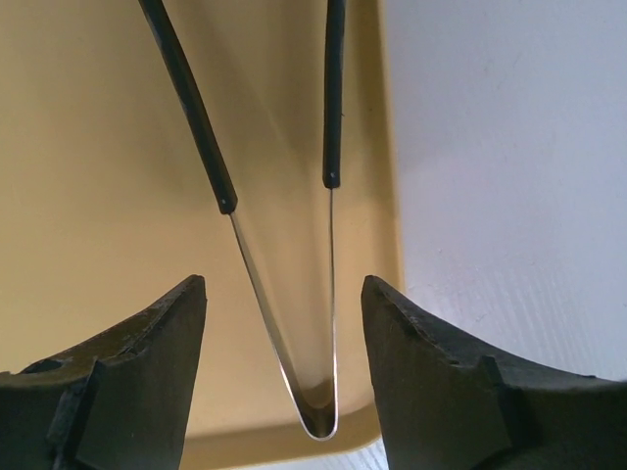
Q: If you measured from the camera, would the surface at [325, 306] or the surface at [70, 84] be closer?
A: The surface at [70, 84].
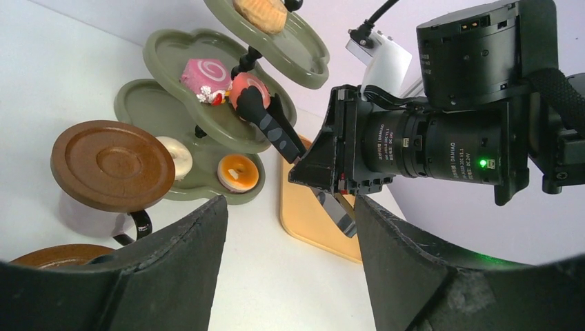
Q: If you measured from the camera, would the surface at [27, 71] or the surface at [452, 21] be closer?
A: The surface at [452, 21].
